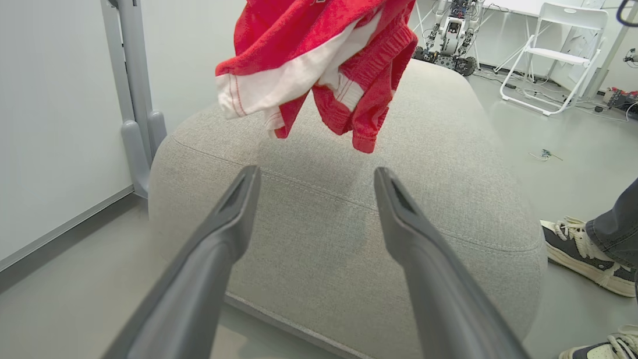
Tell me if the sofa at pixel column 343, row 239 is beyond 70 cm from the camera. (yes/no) No.
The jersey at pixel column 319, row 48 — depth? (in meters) About 0.196 m.
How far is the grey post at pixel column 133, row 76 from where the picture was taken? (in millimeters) About 569 mm.
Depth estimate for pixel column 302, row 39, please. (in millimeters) About 201 mm.
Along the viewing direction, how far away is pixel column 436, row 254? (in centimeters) About 7.4 cm.
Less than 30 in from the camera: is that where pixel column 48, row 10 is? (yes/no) Yes.
